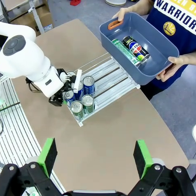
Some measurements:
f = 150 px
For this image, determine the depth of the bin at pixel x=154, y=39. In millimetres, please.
544 millimetres
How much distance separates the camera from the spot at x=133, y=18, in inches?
22.0 inches
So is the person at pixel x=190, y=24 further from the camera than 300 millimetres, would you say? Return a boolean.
true
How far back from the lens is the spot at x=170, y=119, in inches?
64.9 inches
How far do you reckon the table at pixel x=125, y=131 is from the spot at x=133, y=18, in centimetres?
51.8 centimetres
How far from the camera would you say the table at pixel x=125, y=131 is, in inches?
27.2 inches
